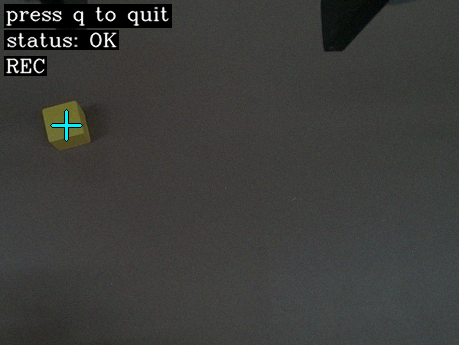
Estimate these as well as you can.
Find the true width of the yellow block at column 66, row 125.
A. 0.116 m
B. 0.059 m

B

